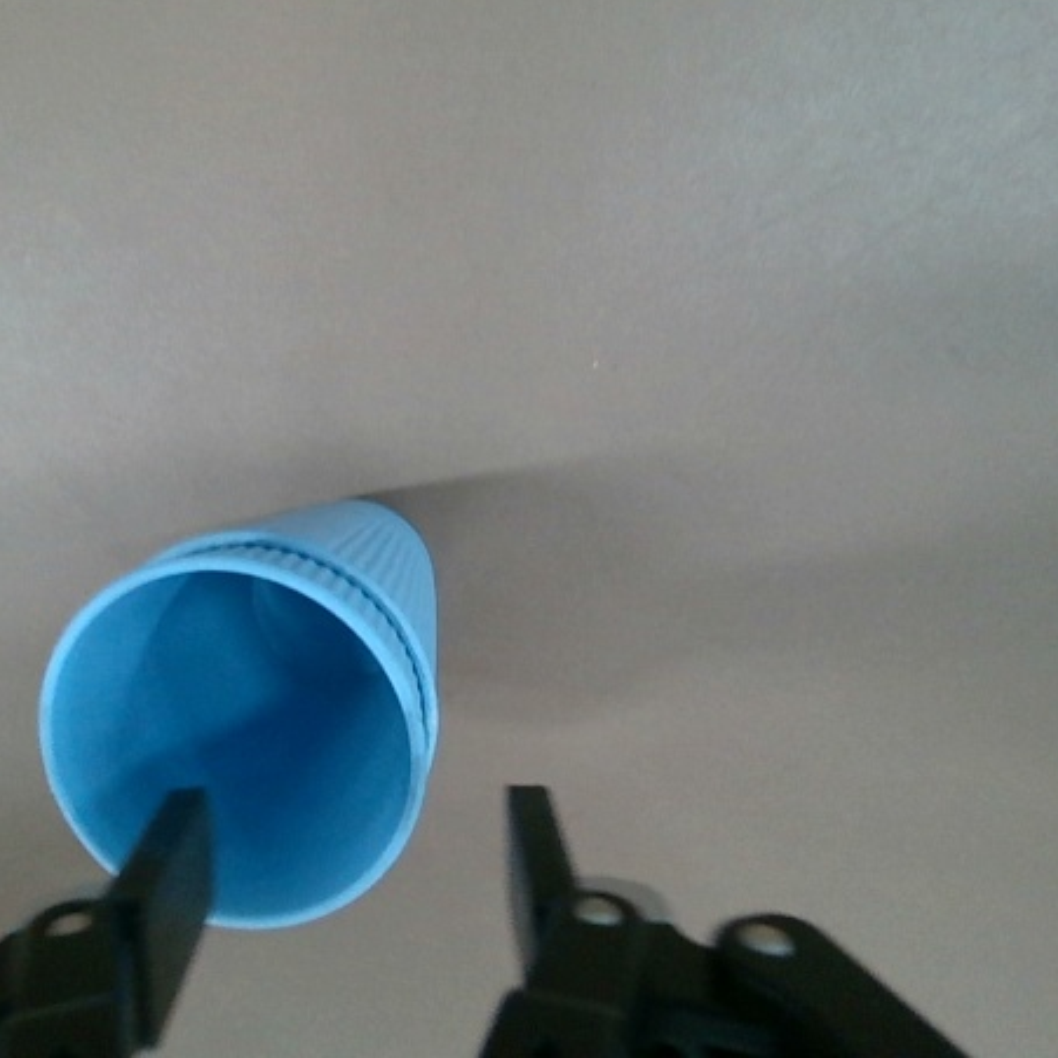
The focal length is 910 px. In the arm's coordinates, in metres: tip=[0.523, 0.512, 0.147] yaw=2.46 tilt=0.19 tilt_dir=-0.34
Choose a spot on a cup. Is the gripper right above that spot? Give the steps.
Cup: at (256, 669)
Spot straight below the gripper: (382, 770)
Error right in the picture ≈ -0.052 m
Error up in the picture ≈ -0.009 m, after correcting for the viewing angle (in raw pixels, the point is above the landing spot)
Picture right, in the arm's axes = (cos(yaw), sin(yaw)) = (cos(2.46), sin(2.46)) = (-0.777, 0.630)
Picture up, in the arm's axes = (-sin(yaw), cos(yaw)) = (-0.630, -0.777)
Move = error right * picture right + error up * picture up = -0.052 * (-0.777, 0.630) + (-0.009) * (-0.630, -0.777) = (0.046, -0.026) m
New position = tip + move = (0.523, 0.512) + (0.046, -0.026) = (0.569, 0.486) m
Distance to move = sqrt(0.046^2 + (-0.026)^2) = 0.053 m
Lined up (within 0.02 m)? 0.053 >= 0.02, so no
